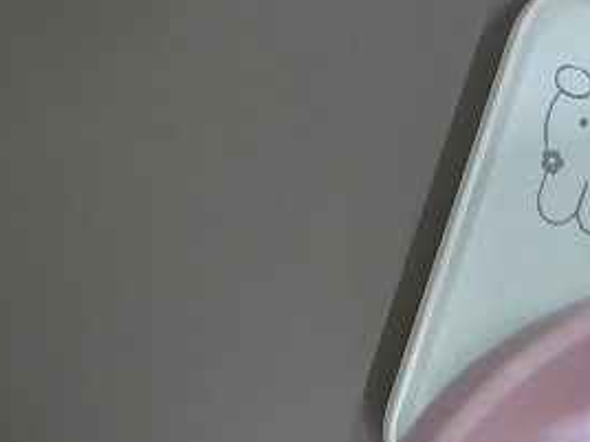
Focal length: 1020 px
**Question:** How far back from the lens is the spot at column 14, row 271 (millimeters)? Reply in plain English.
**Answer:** The distance between the lens and the spot at column 14, row 271 is 360 millimeters.

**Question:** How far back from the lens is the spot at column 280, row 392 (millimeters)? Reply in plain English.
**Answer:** The distance between the lens and the spot at column 280, row 392 is 400 millimeters.

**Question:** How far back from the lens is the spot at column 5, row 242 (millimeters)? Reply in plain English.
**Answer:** The distance between the lens and the spot at column 5, row 242 is 357 millimeters.

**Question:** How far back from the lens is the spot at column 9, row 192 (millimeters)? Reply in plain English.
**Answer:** The distance between the lens and the spot at column 9, row 192 is 355 millimeters.

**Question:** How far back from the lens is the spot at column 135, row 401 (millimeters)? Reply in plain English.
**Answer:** The distance between the lens and the spot at column 135, row 401 is 382 millimeters.

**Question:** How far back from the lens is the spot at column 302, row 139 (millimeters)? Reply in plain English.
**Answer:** The distance between the lens and the spot at column 302, row 139 is 385 millimeters.

